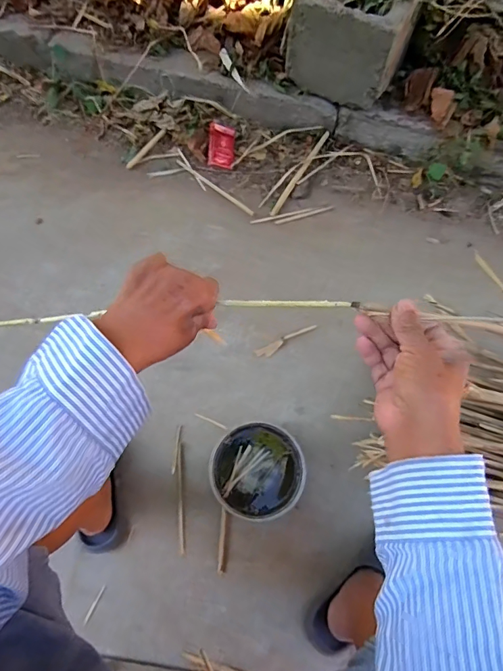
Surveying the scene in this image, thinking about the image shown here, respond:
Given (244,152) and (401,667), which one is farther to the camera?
(244,152)

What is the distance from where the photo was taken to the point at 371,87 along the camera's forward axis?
0.87 metres

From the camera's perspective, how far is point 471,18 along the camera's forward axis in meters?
0.84

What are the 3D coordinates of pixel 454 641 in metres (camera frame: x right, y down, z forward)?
(0.127, 0.191, 0.263)

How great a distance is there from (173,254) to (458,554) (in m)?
0.77

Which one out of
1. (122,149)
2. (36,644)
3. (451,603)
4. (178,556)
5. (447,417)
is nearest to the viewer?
(451,603)

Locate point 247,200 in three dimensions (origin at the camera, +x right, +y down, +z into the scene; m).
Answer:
(-0.009, -0.309, 0.967)

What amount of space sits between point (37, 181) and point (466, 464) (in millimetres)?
1054

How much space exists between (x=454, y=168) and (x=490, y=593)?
3.050 feet

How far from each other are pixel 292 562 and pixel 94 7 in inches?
50.30

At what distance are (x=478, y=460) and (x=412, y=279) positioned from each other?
652 millimetres

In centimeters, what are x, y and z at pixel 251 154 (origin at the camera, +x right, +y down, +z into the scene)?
(-0.1, -41.9, 97.9)

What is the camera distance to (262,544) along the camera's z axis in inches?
30.23

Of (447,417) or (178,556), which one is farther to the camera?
(178,556)

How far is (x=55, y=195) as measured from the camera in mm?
972

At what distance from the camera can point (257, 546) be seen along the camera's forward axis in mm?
767

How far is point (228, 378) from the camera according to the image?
0.85 metres

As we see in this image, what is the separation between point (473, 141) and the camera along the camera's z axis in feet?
2.82

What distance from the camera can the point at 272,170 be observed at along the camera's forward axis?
983mm

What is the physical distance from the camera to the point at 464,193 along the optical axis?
3.111ft

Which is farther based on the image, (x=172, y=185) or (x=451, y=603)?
(x=172, y=185)

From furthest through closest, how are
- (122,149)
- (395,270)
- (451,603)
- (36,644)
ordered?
(122,149), (395,270), (36,644), (451,603)

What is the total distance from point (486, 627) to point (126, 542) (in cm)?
64.8
